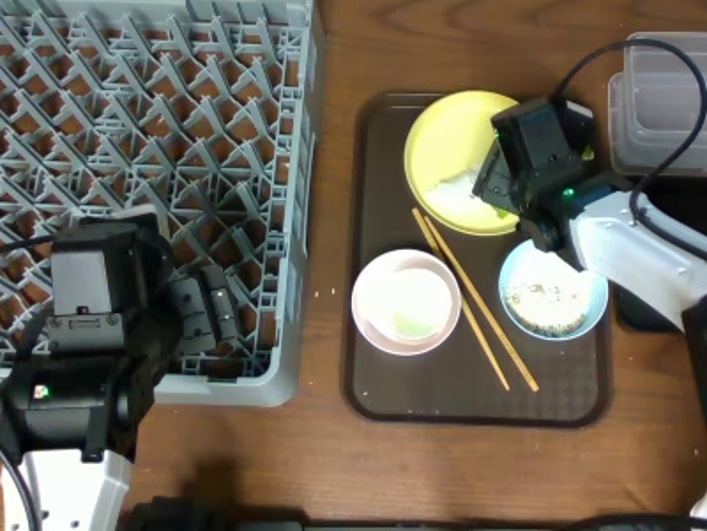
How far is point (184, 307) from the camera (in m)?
0.665
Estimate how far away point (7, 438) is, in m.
0.480
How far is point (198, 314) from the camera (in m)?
0.666
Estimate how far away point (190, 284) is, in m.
0.661
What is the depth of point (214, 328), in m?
0.675
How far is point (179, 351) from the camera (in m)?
0.673
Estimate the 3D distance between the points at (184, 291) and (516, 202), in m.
0.338
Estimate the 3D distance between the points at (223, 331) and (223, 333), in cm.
0.2
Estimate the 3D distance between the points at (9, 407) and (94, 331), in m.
0.073
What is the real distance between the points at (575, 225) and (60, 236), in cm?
38.4
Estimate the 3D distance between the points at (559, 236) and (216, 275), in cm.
29.2
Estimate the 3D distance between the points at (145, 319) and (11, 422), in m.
0.141
